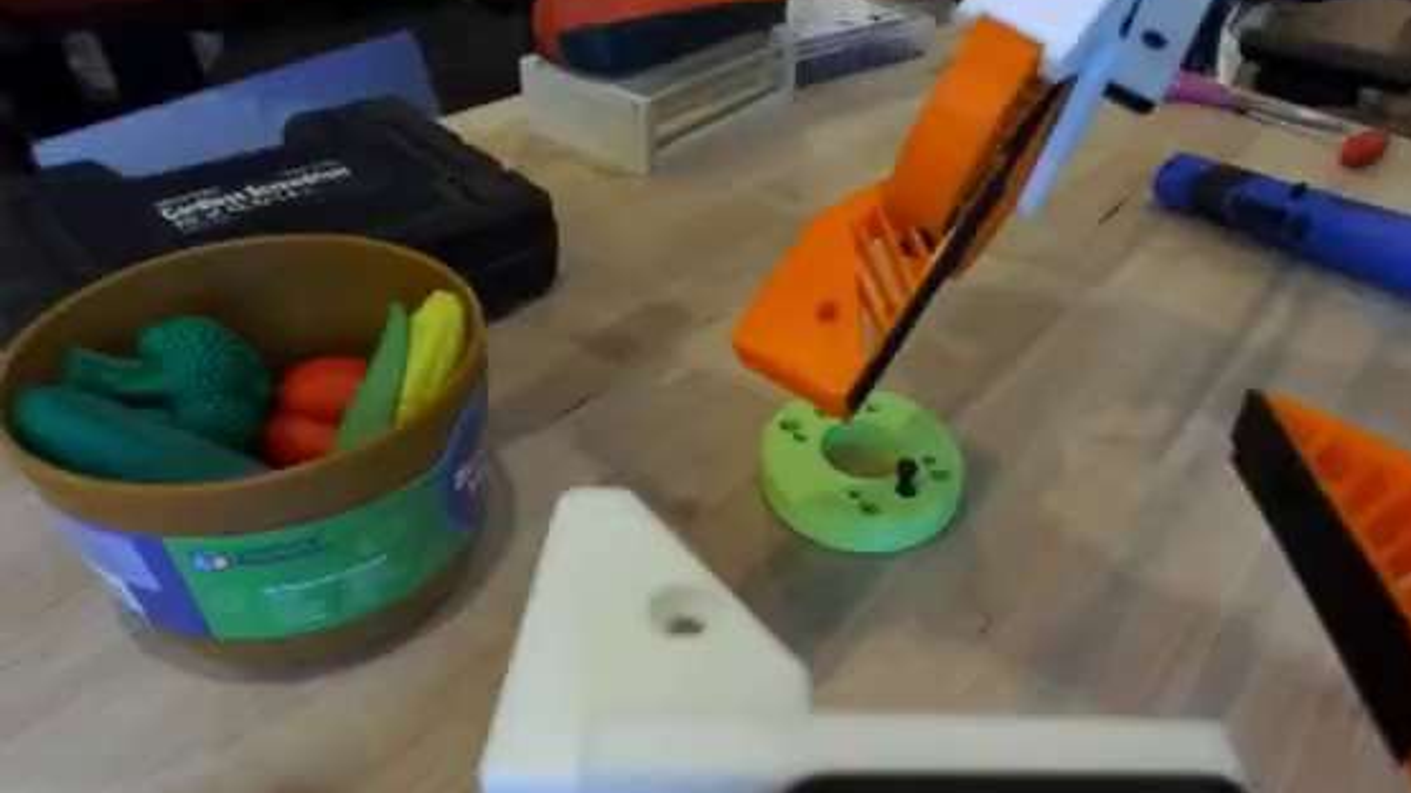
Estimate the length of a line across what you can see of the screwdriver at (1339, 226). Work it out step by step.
Actual size ≈ 4.2 cm
Edge pixels: (1329, 264), (1348, 198)
Size in pixels = √((1348 − 1329)² + (264 − 198)²) = 69 px
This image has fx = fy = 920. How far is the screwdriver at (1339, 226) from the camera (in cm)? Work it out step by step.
Distance from the camera = focal length × actual size ÷ size in pixels = 920 × 4.2 ÷ 69 = 56.0 cm
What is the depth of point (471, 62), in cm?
284.2
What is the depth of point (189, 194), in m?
0.435
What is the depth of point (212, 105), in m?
1.312
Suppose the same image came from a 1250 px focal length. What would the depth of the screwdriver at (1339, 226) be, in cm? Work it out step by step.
Distance from the camera = focal length × actual size ÷ size in pixels = 1250 × 4.2 ÷ 69 = 76.1 cm
